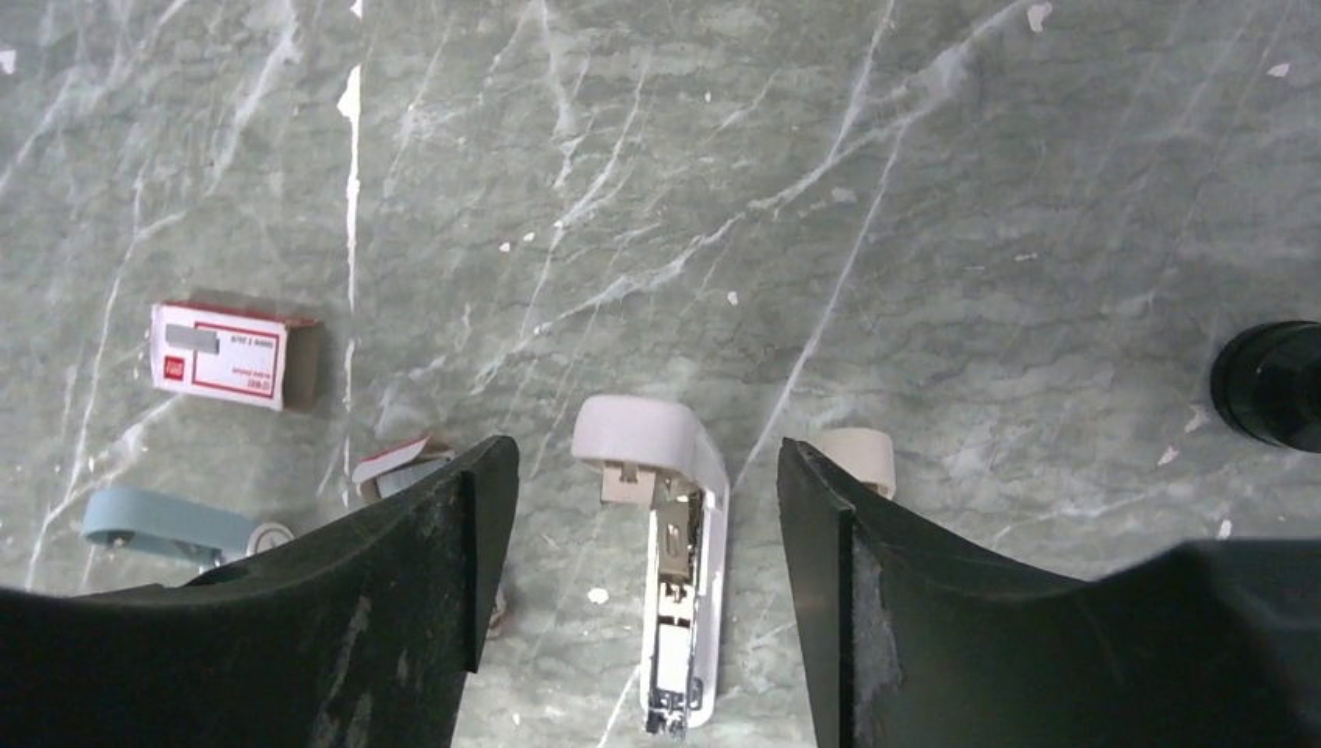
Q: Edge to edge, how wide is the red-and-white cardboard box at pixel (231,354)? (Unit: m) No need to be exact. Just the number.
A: 0.04
